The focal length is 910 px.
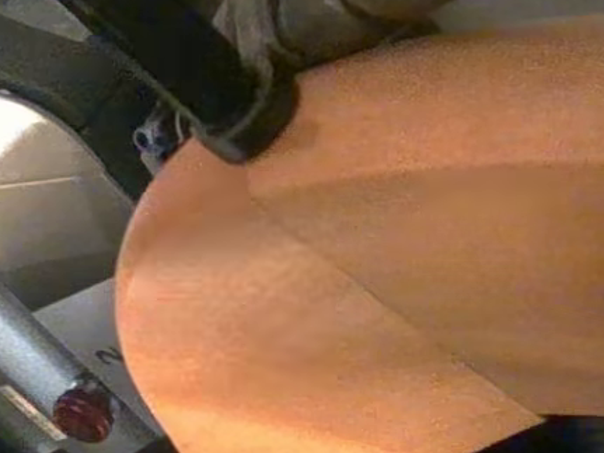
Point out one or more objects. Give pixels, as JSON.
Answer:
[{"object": "wooden hanger", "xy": [593, 230]}]

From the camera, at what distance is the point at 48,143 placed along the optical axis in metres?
0.299

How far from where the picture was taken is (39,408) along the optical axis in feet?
1.424

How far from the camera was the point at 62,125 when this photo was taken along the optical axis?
0.293m

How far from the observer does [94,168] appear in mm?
300

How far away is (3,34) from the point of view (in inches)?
12.14
